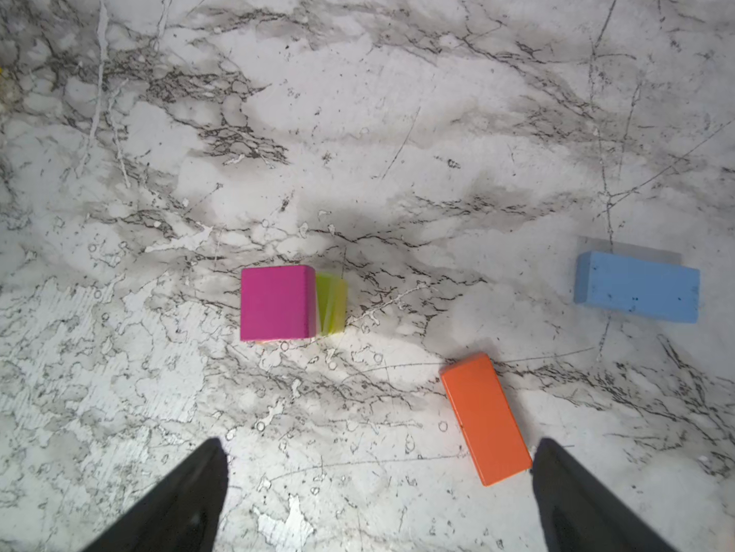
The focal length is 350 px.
(1) I'm curious how wide the blue slab at (625, 283) is. Report lengths in centimetres.
Solution: The blue slab at (625, 283) is approximately 2.9 cm in width.
(2) I'm curious how wide the orange slab at (498, 449) is. Report lengths in centimetres.
Solution: The orange slab at (498, 449) is approximately 2.9 cm in width.
(3) From the camera, how far is the magenta cube, in centimetres?
Solution: The camera is separated from the magenta cube by 14.9 cm.
